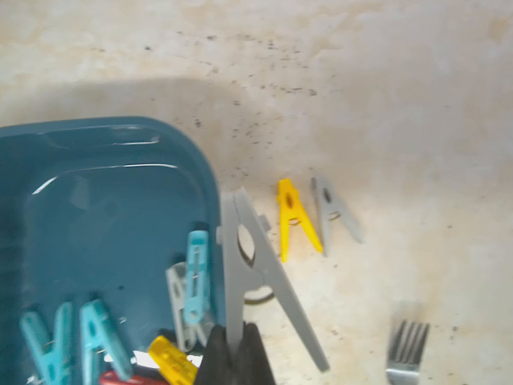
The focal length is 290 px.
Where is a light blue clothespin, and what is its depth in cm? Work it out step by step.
Position in the image: (101, 338)
Endpoints: (82, 346), (122, 345)
Span in pixels = sqrt((122 - 82)^2 + (346 - 345)^2) = 40 px
Physical span: about 2.6 cm
Distance = focal length * physical span / span in pixels = 290 * 2.6 / 40 = 18.9 cm
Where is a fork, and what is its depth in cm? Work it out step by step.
Position in the image: (405, 352)
Endpoints: (387, 360), (420, 366)
Span in pixels = sqrt((420 - 387)^2 + (366 - 360)^2) = 34 px
Physical span: about 2.3 cm
Distance = focal length * physical span / span in pixels = 290 * 2.3 / 34 = 19.6 cm
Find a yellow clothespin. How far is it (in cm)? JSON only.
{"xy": [293, 211], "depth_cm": 20.6}
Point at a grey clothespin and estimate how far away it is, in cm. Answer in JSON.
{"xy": [333, 209], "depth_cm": 21.5}
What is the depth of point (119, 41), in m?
0.23
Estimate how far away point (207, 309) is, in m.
0.19
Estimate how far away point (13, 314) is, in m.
0.20
